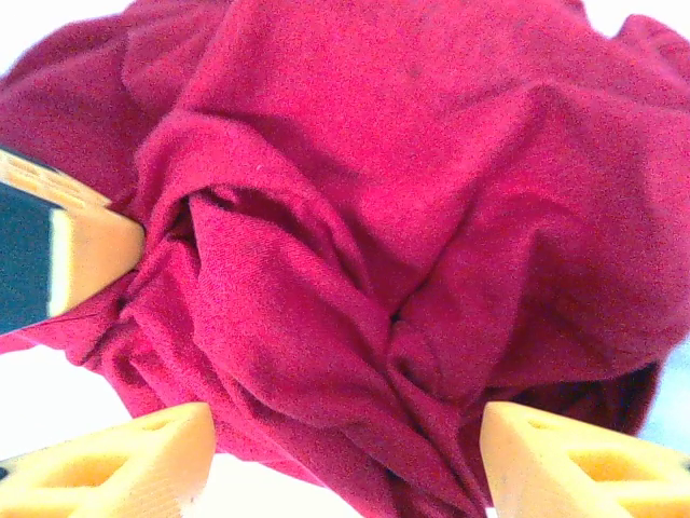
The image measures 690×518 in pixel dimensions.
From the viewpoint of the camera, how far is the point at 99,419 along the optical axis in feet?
0.705

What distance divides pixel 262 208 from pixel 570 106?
98 mm

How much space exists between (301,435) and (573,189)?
114 millimetres

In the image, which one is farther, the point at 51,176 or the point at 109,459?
the point at 51,176

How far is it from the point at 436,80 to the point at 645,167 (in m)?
0.074

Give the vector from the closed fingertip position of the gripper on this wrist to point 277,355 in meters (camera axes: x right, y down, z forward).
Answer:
(-0.020, -0.008, 0.031)

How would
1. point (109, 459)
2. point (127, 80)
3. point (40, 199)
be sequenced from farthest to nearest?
point (127, 80)
point (40, 199)
point (109, 459)

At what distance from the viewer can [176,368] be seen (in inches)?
6.15

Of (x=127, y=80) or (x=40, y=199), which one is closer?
(x=40, y=199)

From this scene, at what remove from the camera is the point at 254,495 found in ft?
0.623

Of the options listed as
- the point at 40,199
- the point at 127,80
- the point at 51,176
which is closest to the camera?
the point at 40,199

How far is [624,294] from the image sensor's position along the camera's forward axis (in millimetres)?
125

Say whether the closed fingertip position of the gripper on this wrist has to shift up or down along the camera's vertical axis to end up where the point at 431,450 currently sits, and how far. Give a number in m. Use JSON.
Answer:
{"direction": "down", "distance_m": 0.022}

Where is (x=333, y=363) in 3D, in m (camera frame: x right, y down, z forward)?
(-0.003, 0.030, 0.128)

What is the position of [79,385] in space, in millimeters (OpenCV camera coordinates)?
(-141, 64, 222)

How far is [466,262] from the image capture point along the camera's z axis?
14.5 centimetres

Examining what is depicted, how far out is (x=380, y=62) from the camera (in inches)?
6.27

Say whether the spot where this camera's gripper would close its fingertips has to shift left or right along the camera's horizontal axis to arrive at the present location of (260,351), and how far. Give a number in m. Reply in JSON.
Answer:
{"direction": "left", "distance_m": 0.026}

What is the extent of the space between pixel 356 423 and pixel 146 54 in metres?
0.180

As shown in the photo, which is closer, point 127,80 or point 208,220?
point 208,220

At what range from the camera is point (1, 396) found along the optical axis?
0.761 feet

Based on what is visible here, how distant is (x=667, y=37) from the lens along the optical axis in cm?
14.5

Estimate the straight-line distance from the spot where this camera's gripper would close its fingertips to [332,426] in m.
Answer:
0.039

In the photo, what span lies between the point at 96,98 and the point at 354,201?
5.24 inches

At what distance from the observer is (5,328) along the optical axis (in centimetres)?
12.2

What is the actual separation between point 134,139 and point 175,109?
0.032 meters

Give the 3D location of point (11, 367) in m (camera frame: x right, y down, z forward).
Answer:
(-0.187, 0.058, 0.234)
